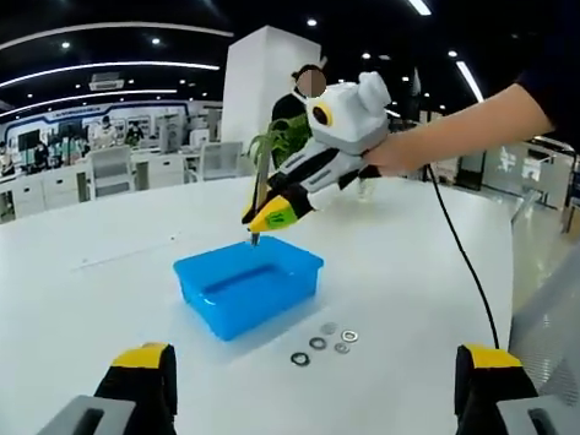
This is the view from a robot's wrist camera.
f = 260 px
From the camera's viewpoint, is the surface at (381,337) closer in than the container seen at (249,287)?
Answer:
yep
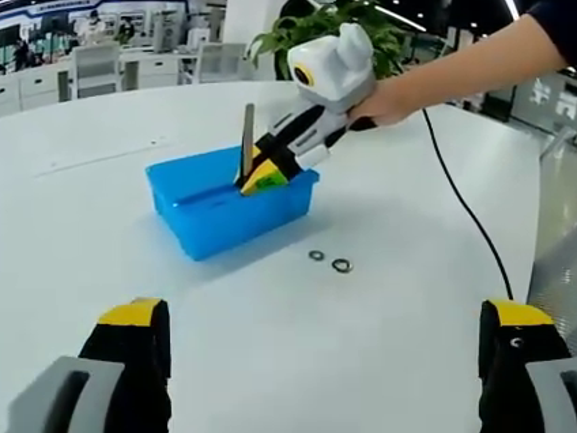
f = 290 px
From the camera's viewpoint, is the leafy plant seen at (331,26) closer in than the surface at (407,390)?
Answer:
nope
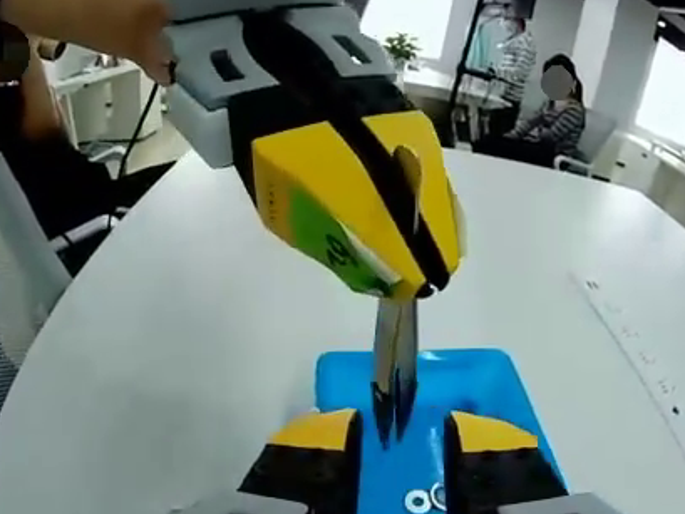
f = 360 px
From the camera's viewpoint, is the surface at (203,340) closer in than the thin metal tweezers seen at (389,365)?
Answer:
nope
